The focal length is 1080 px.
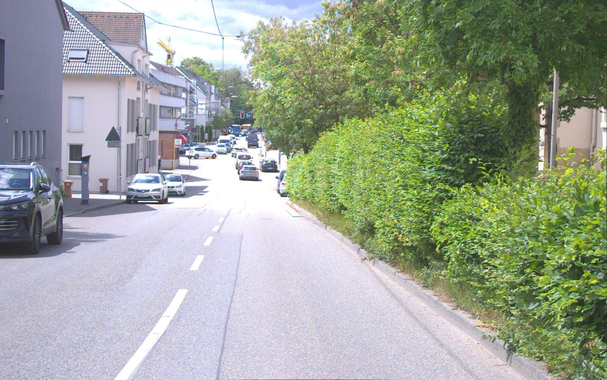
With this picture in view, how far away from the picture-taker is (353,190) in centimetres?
2433

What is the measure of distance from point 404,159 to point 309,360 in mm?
7017

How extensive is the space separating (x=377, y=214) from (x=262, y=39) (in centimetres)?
3552

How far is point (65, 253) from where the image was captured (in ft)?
61.4

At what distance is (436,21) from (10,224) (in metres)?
8.82

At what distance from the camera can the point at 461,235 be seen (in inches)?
473

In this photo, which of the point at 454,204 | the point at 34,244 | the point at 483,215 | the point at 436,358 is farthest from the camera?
the point at 34,244

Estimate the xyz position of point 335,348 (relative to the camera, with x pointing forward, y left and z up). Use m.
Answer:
(9.35, -0.29, -1.39)

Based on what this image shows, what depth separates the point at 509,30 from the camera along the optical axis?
11.2m

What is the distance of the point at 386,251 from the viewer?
18.2 meters

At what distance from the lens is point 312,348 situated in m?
9.35

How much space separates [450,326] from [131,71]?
58.3 metres

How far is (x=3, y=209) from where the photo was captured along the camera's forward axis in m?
18.4

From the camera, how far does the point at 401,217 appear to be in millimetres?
15621

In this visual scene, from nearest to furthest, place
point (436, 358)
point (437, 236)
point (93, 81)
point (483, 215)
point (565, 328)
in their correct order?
point (565, 328), point (436, 358), point (483, 215), point (437, 236), point (93, 81)

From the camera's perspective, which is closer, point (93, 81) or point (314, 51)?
point (314, 51)

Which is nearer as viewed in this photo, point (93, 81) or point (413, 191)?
point (413, 191)

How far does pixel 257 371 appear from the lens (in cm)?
826

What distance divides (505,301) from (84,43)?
61661mm

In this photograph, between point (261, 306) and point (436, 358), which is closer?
point (436, 358)

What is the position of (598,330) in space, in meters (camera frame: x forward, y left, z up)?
(7.14, -1.96, -0.94)

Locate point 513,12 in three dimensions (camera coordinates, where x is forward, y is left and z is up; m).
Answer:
(11.31, -2.21, 1.80)

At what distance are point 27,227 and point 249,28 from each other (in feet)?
120
